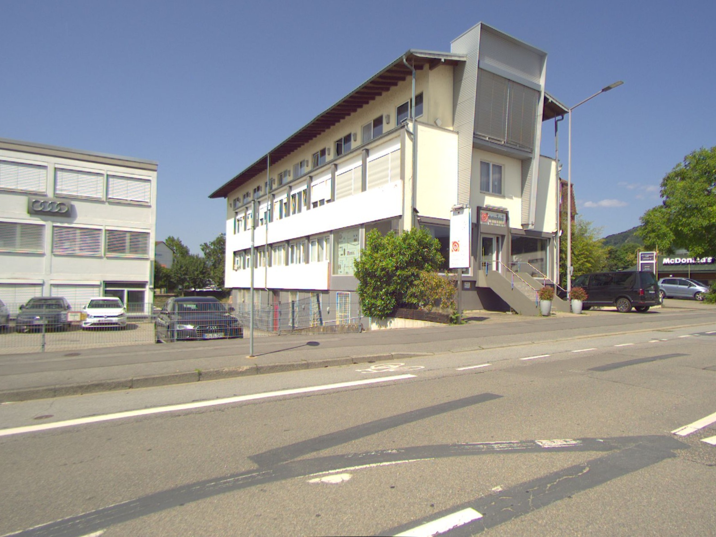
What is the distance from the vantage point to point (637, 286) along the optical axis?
20489 mm

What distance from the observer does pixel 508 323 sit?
48.5 feet

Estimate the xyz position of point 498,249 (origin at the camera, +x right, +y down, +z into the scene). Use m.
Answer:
(7.44, -0.96, 23.22)

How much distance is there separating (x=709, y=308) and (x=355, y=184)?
64.8ft

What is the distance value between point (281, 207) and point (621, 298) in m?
22.7

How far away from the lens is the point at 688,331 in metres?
13.3

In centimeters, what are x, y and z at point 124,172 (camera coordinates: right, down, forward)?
(-1350, -537, 2581)

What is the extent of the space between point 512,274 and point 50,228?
80.9 feet

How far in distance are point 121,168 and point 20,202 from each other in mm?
5125

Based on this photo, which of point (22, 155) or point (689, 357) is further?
point (22, 155)

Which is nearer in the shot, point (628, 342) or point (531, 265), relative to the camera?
point (628, 342)

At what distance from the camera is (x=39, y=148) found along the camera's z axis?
78.0 feet

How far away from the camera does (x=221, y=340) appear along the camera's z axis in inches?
406

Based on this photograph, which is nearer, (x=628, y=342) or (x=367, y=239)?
(x=628, y=342)

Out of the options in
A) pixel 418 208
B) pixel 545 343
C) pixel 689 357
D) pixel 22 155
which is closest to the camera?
pixel 689 357

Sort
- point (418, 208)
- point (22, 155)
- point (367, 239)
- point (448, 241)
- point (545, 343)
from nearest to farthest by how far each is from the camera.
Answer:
point (545, 343) → point (448, 241) → point (367, 239) → point (418, 208) → point (22, 155)

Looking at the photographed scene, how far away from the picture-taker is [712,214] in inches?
1248

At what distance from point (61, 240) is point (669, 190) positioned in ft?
131

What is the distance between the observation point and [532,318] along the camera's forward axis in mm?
16348

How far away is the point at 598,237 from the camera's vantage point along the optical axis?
84.3 ft

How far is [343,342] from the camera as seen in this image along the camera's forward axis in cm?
1050

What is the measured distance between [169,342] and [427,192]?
1386 cm

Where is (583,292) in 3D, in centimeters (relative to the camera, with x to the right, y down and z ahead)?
(1014, 106, 1961)
